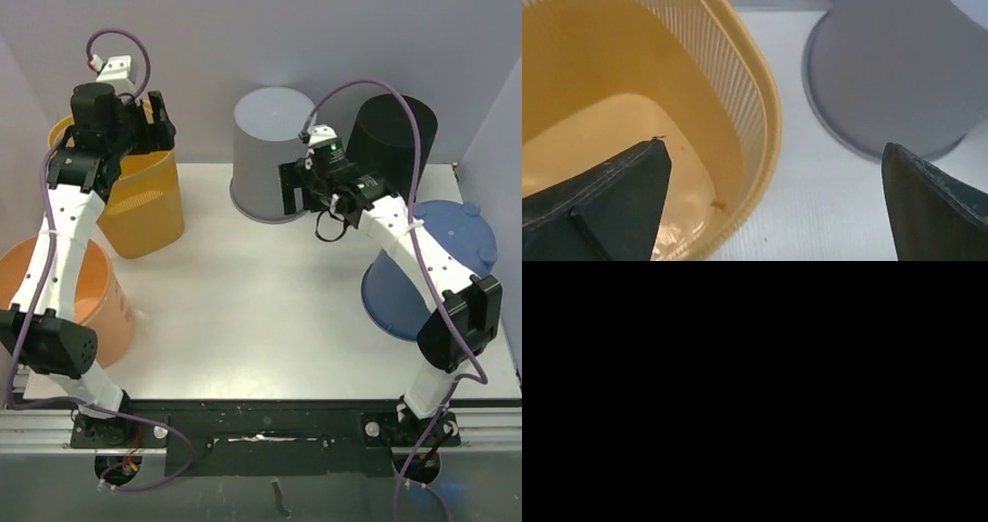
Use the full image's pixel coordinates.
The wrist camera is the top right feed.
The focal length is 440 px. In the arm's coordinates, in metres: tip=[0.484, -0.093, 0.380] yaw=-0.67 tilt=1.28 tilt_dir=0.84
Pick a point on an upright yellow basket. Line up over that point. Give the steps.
Upright yellow basket: pixel (709, 42)
Going straight down, the gripper lands at: (749, 189)
Gap right in the picture ≈ -0.027 m
Gap up in the picture ≈ 0.100 m
Picture right, in the arm's axes = (cos(yaw), sin(yaw)) = (cos(-0.67), sin(-0.67)) = (0.784, -0.621)
Picture up, in the arm's axes = (-sin(yaw), cos(yaw)) = (0.621, 0.784)
Move = gap right × picture right + gap up × picture up = -0.027 × (0.784, -0.621) + 0.100 × (0.621, 0.784) = (0.041, 0.095) m
Goal = tip + move = (0.484, -0.093) + (0.041, 0.095) = (0.525, 0.002) m
Distance to move = √(0.041² + 0.095²) = 0.103 m
Already lined up (within 0.02 m)? 0.103 ≥ 0.02, so no
